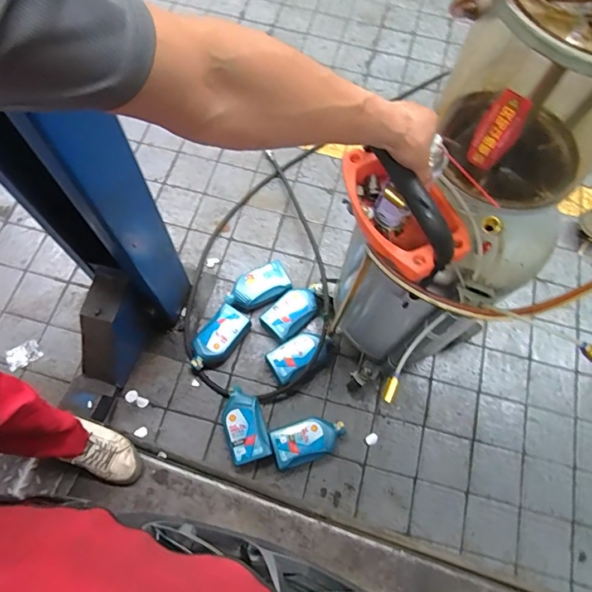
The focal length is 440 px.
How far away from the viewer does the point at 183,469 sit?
45.63 inches

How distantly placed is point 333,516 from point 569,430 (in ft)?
2.330

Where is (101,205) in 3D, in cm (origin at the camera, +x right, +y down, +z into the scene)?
(-34.7, -16.1, 78.1)

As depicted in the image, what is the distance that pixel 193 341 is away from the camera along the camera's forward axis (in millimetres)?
1353

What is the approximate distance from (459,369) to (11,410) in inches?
45.68

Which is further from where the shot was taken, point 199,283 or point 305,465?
point 199,283

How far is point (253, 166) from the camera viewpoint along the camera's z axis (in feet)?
5.533

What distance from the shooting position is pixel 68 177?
2.264ft

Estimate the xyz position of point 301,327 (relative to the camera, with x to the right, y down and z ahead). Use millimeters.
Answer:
(17, 99, 1375)

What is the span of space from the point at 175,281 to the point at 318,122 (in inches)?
40.36

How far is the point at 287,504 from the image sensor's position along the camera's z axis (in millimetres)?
1129

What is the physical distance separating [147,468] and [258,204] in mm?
947

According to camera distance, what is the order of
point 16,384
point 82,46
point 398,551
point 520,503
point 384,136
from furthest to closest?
1. point 520,503
2. point 398,551
3. point 16,384
4. point 384,136
5. point 82,46

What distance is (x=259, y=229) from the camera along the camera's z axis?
158.3 cm

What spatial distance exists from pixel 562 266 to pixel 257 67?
1477 mm

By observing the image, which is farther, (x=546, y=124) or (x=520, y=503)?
(x=520, y=503)

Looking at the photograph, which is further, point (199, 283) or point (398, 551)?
point (199, 283)

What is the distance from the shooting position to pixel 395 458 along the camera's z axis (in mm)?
1268

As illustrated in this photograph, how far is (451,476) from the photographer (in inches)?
48.44

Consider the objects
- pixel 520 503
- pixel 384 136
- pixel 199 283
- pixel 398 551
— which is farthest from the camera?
pixel 199 283

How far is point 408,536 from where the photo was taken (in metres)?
1.146

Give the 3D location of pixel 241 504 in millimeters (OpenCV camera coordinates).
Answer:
(-140, 531, 1112)

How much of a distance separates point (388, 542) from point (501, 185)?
0.881 meters
